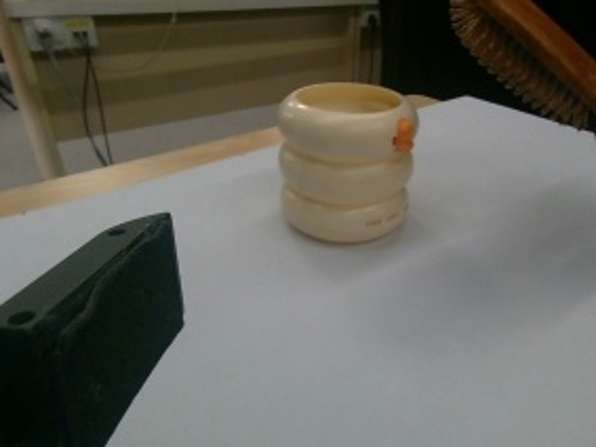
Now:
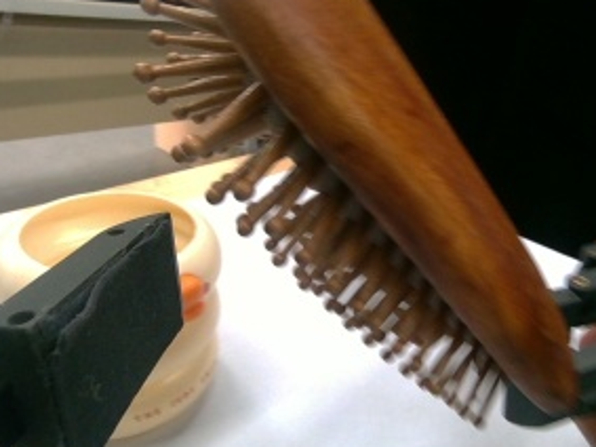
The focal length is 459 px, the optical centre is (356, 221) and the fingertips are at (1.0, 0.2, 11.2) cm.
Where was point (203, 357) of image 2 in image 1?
[403, 194]
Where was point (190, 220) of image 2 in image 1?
[394, 97]
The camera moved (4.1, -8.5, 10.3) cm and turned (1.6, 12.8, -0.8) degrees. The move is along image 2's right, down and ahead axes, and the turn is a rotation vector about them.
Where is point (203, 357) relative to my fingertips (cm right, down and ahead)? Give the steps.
In image 1: (403, 194)
Lens distortion: small
Corrected for the turn = (403, 194) rotated by (-1.6, -12.8, 0.8) degrees = (300, 207)
Disparity in y = 207 − 357 = -150 px
Pixels from centre = 207 − 221 = -14 px
Depth = (focal length × move down − pixels from centre × move ahead) / disparity = (459 × (-8.5) − (-14) × 10.3) / (-150) = (-3901.5 − (-144.2)) / (-150) = -3757.3 / (-150) = 25.0 cm
Right of the camera = (x − centre x) × depth / focal length = (203 − 356) × 25.0 / 459 = -8.3 cm
Down from the camera = (y − centre y) × depth / focal length = (357 − 221) × 25.0 / 459 = 7.4 cm
From the fingertips = (right, down, depth) − fingertips = (-8.3, 7.4, 25.0) − (1.0, 0.2, 11.2) = (-9.3, 7.2, 13.8) cm
Between the fingers? no
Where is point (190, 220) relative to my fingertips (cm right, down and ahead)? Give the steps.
In image 1: (394, 97)
Lens distortion: small
Corrected for the turn = (394, 97) rotated by (-1.6, -12.8, 0.8) degrees = (293, 110)
Disparity in y = 110 − 220 = -110 px
Pixels from centre = 110 − 221 = -111 px
Depth = (focal length × move down − pixels from centre × move ahead) / disparity = (459 × (-8.5) − (-111) × 10.3) / (-110) = (-3901.5 − (-1143.3)) / (-110) = -2758.2 / (-110) = 25.1 cm
Right of the camera = (x − centre x) × depth / focal length = (190 − 356) × 25.1 / 459 = -9.1 cm
Down from the camera = (y − centre y) × depth / focal length = (220 − 221) × 25.1 / 459 = -0.1 cm
From the fingertips = (right, down, depth) − fingertips = (-9.1, -0.1, 25.1) − (1.0, 0.2, 11.2) = (-10.1, -0.3, 13.9) cm
Between the fingers? no
